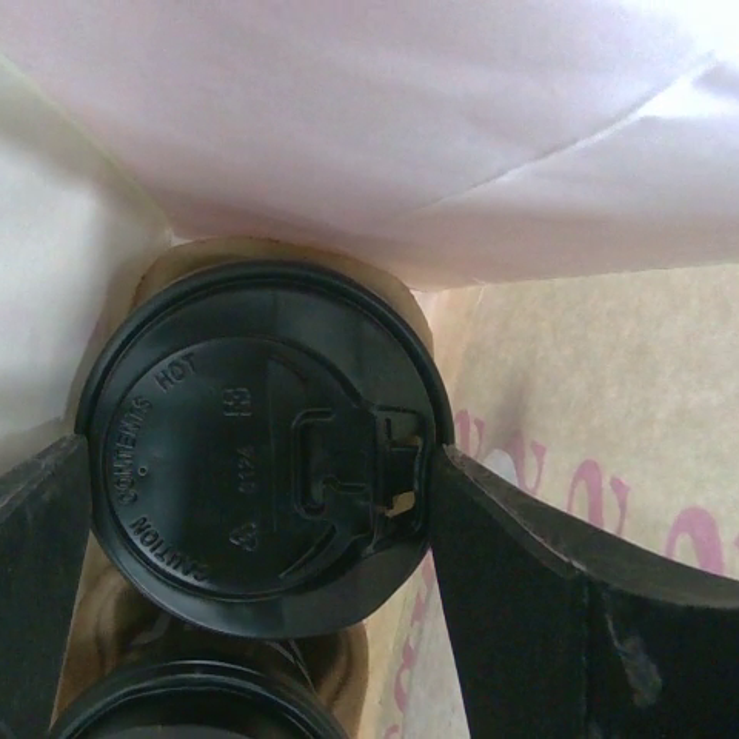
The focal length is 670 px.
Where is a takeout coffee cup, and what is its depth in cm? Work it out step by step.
Position in the image: (220, 408)
Edges: (221, 631), (299, 256)
Apparent size = √((299 − 221)² + (631 − 256)²) = 383 px
Actual size ≈ 8.3 cm
Depth = focal length × actual size / apparent size = 670 × 8.3 / 383 = 14.5 cm
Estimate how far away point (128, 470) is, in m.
0.144
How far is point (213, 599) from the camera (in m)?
0.144
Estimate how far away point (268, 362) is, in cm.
14.3
